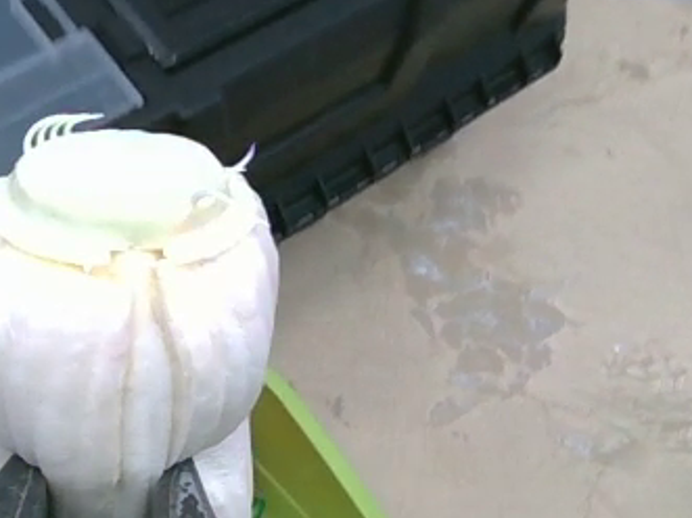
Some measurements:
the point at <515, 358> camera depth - 22.1 inches.
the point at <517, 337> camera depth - 22.4 inches.
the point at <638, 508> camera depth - 21.4 inches.
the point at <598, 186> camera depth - 25.2 inches.
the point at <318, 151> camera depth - 16.8 inches.
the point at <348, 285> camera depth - 21.7 inches.
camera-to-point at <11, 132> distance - 11.6 inches.
